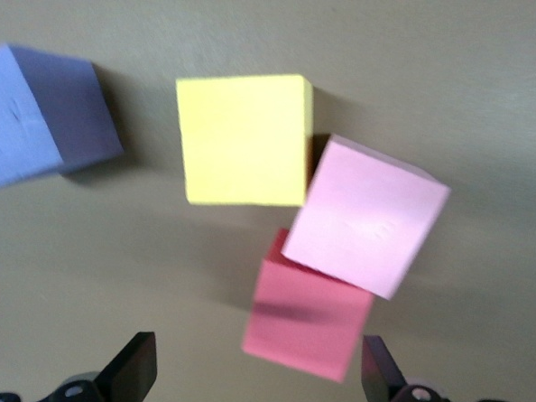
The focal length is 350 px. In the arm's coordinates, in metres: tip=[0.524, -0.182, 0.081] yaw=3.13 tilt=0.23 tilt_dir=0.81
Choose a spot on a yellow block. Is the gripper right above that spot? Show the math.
Yellow block: at (246, 140)
Where the gripper would land: (271, 319)
Gap right in the image: about -0.008 m
Gap up in the image: about 0.096 m
Image right, in the arm's axes = (cos(yaw), sin(yaw)) = (cos(3.13), sin(3.13)) = (-1.000, 0.012)
Image up, in the arm's axes = (-sin(yaw), cos(yaw)) = (-0.012, -1.000)
Move = gap right * image right + gap up * image up = -0.008 * (-1.000, 0.012) + 0.096 * (-0.012, -1.000) = (0.007, -0.096) m
Goal = tip + move = (0.524, -0.182) + (0.007, -0.096) = (0.531, -0.278) m
Length of the move = sqrt(0.007^2 + (-0.096)^2) = 0.096 m
Lined up (within 0.02 m)? 0.096 >= 0.02, so no
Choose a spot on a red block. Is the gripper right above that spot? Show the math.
Red block: at (306, 317)
Where the gripper would land: (271, 319)
Gap right in the image: about 0.019 m
Gap up in the image: about 0.002 m
Image right, in the arm's axes = (cos(yaw), sin(yaw)) = (cos(3.13), sin(3.13)) = (-1.000, 0.012)
Image up, in the arm's axes = (-sin(yaw), cos(yaw)) = (-0.012, -1.000)
Move = gap right * image right + gap up * image up = 0.019 * (-1.000, 0.012) + 0.002 * (-0.012, -1.000) = (-0.019, -0.002) m
Goal = tip + move = (0.524, -0.182) + (-0.019, -0.002) = (0.505, -0.184) m
Length of the move = sqrt((-0.019)^2 + (-0.002)^2) = 0.019 m
Lined up (within 0.02 m)? 0.019 < 0.02, so yes
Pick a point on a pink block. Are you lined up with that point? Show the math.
Pink block: at (366, 217)
Where the gripper would land: (271, 319)
Gap right in the image: about 0.048 m
Gap up in the image: about 0.060 m
Image right, in the arm's axes = (cos(yaw), sin(yaw)) = (cos(3.13), sin(3.13)) = (-1.000, 0.012)
Image up, in the arm's axes = (-sin(yaw), cos(yaw)) = (-0.012, -1.000)
Move = gap right * image right + gap up * image up = 0.048 * (-1.000, 0.012) + 0.060 * (-0.012, -1.000) = (-0.049, -0.059) m
Goal = tip + move = (0.524, -0.182) + (-0.049, -0.059) = (0.475, -0.241) m
Length of the move = sqrt((-0.049)^2 + (-0.059)^2) = 0.077 m
Lined up (within 0.02 m)? 0.077 >= 0.02, so no
